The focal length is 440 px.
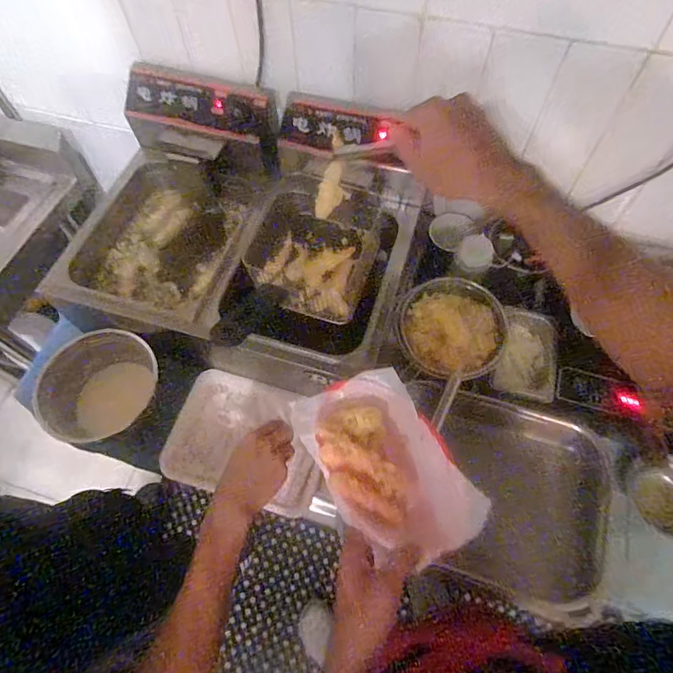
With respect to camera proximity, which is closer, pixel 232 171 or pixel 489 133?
pixel 489 133

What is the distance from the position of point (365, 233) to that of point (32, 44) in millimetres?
806

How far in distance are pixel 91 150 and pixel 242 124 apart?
537mm

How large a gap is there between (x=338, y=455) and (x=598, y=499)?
45.1 cm

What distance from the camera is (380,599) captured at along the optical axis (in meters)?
0.441

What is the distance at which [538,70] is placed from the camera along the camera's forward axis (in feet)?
2.158

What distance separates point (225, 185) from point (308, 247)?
0.218 meters

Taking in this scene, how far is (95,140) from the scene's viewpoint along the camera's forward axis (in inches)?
42.09

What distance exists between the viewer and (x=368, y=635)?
430 mm

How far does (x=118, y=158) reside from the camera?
3.573ft

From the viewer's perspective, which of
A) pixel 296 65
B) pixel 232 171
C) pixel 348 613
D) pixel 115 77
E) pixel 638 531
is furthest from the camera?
pixel 115 77

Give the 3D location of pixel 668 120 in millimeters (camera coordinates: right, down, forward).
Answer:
(491, -320, 656)

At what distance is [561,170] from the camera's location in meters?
0.766

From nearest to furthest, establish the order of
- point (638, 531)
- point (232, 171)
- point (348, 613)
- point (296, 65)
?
point (348, 613) < point (638, 531) < point (296, 65) < point (232, 171)

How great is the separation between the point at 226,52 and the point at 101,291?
1.567 ft

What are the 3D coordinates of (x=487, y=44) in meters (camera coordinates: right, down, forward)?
(0.222, -0.427, 0.649)

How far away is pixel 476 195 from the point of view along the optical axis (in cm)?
81.0

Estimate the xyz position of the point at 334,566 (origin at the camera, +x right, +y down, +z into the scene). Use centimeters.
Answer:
(-0.2, 23.4, 45.2)

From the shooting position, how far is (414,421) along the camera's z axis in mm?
537

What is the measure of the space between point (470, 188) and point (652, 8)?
0.325m

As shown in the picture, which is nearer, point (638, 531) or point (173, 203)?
point (638, 531)

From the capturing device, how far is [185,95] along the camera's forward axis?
801 millimetres

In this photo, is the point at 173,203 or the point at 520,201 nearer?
the point at 520,201
